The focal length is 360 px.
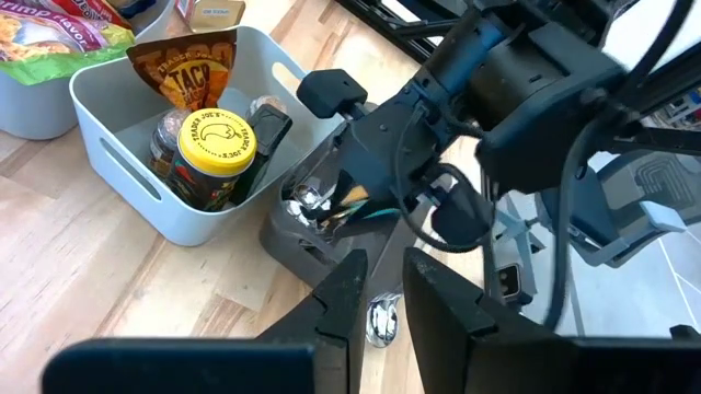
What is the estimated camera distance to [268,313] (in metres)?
0.30

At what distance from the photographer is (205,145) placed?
224mm

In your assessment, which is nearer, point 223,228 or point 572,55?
point 572,55

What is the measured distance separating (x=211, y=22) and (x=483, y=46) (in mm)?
335

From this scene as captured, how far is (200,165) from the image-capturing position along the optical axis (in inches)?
8.90

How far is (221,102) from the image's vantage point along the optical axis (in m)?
0.38

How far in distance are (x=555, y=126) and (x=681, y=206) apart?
180.3cm

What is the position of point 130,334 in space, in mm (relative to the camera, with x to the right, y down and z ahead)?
(-154, 93, 243)

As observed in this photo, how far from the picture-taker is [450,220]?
26.4cm

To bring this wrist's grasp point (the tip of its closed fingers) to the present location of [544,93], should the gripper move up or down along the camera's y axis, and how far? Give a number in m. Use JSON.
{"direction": "up", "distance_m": 0.069}

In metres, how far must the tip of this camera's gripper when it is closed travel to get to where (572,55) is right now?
0.15

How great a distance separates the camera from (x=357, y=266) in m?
0.09

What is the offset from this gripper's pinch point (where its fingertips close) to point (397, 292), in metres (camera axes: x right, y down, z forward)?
(0.033, 0.073, 0.243)

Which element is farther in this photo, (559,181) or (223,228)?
(223,228)

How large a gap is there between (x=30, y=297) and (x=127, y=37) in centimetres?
19.8

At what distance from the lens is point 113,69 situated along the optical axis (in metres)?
0.25

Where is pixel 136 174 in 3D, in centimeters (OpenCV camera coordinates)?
(-15.5, -1.9, 25.2)

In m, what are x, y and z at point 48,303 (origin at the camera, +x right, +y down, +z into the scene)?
(-0.198, 0.067, 0.229)

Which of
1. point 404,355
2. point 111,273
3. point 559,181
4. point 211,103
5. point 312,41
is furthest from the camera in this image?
point 312,41

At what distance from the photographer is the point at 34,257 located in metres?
0.23

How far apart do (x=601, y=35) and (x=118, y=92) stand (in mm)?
329

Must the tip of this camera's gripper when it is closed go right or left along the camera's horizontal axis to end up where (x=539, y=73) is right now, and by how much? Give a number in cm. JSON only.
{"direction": "right", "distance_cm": 8.3}

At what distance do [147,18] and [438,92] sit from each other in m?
0.28

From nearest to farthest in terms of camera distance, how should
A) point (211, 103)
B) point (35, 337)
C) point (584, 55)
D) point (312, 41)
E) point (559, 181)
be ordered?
point (584, 55) → point (559, 181) → point (35, 337) → point (211, 103) → point (312, 41)

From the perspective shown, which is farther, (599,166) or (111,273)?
(599,166)

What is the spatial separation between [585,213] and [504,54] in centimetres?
165.6

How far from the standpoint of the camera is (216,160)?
0.22 metres
